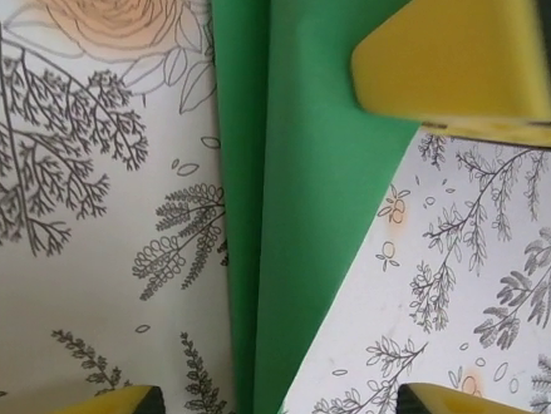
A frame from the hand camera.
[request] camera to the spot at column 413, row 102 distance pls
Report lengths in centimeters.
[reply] 10.2
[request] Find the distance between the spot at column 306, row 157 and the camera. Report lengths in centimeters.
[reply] 10.8
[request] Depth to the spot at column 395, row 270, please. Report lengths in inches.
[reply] 6.4
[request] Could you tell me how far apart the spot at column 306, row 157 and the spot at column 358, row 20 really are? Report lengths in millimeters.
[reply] 33
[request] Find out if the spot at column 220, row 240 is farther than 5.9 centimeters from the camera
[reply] Yes.
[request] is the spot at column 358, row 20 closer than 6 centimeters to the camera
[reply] No.
